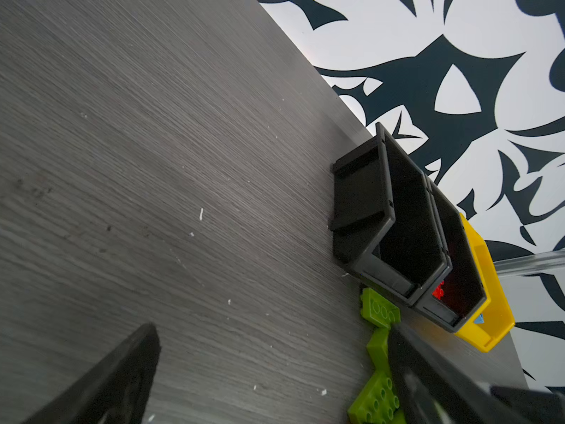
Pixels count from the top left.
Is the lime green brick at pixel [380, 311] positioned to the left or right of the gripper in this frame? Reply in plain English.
To line up with the lime green brick at pixel [380, 311], the gripper must shift right.

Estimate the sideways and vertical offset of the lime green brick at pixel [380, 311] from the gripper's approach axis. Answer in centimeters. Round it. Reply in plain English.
To center the lime green brick at pixel [380, 311] on the tool axis, the gripper moves 13 centimeters to the right and 14 centimeters down.

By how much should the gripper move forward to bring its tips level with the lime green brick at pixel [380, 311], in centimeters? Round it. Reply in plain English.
The fingertips would come level with the lime green brick at pixel [380, 311] after a forward move of 13 centimeters.

